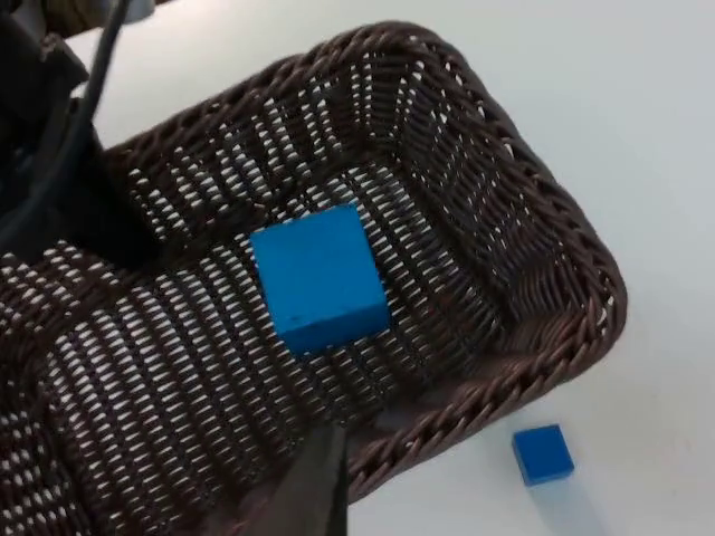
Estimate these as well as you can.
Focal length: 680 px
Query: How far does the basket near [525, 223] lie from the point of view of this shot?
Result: 39.0 centimeters
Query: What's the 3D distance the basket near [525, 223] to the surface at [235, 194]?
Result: 21.9 centimeters
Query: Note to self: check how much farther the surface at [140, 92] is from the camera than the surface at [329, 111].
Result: 15.3 centimeters
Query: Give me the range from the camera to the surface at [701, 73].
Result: 58.2 centimeters
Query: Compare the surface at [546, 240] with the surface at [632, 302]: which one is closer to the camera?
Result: the surface at [546, 240]
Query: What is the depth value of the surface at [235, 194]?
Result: 50.1 centimeters
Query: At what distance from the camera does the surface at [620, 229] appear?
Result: 52.4 centimeters
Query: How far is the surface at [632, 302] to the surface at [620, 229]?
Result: 6.1 centimeters
